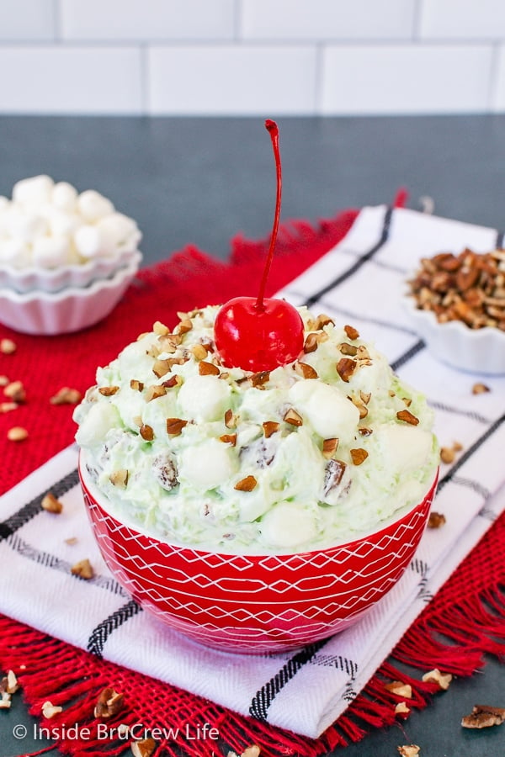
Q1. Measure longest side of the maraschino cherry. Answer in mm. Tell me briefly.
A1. Based on the photo, the length of the maraschino cherry is estimated at 68 mm.

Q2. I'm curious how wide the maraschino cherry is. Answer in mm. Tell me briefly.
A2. A gripper closing on the maraschino cherry needs an opening of about 21 mm.

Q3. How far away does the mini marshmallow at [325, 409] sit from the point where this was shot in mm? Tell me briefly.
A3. The distance from the camera to the mini marshmallow at [325, 409] is 391 mm.

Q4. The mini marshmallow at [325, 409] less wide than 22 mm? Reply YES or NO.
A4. YES

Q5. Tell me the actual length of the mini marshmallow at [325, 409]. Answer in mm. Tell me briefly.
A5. The longest visible dimension of the mini marshmallow at [325, 409] is 20 mm.

